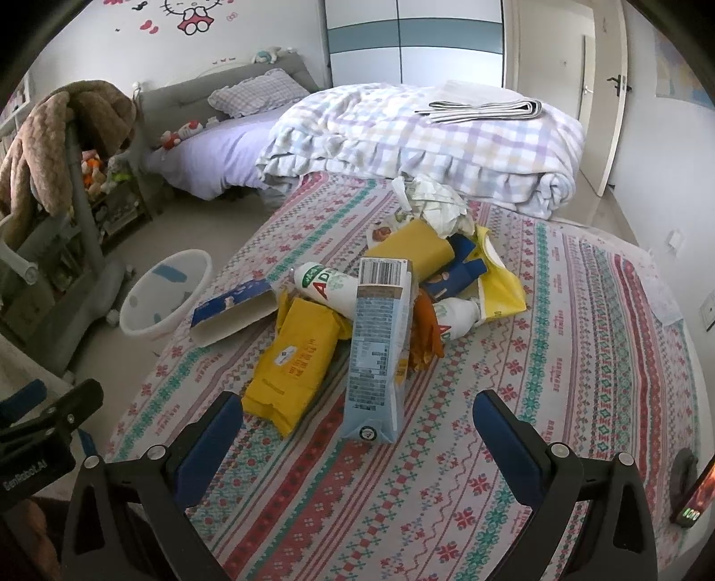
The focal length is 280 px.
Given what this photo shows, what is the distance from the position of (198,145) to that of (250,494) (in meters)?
1.236

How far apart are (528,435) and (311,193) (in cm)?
49.7

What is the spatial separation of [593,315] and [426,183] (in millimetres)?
257

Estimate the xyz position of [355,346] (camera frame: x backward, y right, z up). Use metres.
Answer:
(-0.168, -0.003, -0.019)

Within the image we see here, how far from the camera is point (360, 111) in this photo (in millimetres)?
465

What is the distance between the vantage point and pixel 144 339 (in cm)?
28.3

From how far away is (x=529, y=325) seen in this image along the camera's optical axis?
25.1cm

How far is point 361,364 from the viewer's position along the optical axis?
16.3cm

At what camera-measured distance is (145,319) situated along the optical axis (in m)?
0.379

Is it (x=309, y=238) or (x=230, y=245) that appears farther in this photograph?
(x=230, y=245)

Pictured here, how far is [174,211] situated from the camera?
1.278 metres

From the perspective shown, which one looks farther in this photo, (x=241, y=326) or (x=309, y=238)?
(x=309, y=238)

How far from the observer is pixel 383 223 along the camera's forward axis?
370mm

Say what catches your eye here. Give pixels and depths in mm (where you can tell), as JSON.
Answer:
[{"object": "phone", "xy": [697, 492]}, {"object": "pale blue carton", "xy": [380, 353], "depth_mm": 161}, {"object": "yellow packet", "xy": [295, 362], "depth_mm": 222}, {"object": "folded checked quilt", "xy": [425, 134], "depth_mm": 376}, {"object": "patterned bedspread", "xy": [581, 358], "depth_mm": 217}, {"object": "white bottle", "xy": [326, 286], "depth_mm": 245}]

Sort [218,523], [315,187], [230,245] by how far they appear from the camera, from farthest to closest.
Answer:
[230,245] > [315,187] > [218,523]

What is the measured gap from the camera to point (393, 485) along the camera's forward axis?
168 mm

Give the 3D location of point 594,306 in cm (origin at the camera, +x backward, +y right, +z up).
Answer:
(-25.8, 30.0, 1.0)

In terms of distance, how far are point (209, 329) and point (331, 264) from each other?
0.535ft
